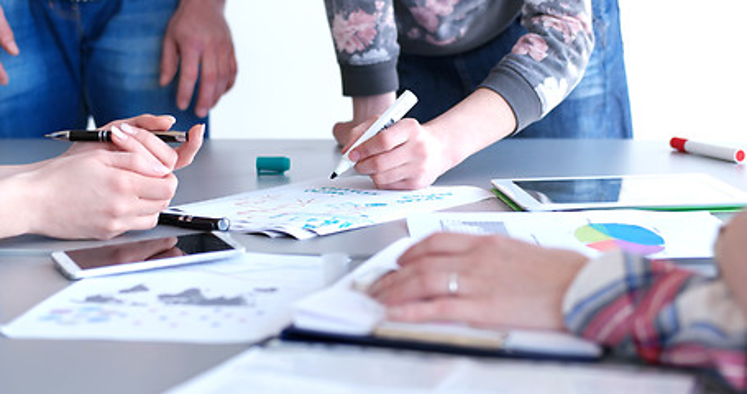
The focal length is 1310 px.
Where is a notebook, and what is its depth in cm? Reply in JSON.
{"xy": [432, 337], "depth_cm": 81.0}
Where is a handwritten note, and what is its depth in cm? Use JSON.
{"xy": [329, 207], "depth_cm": 117.1}
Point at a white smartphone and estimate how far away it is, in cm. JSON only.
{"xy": [145, 255], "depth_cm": 100.5}
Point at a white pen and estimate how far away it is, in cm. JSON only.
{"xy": [378, 127], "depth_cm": 124.4}
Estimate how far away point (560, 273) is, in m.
0.82
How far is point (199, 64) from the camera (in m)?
1.65
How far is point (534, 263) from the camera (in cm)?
83.3
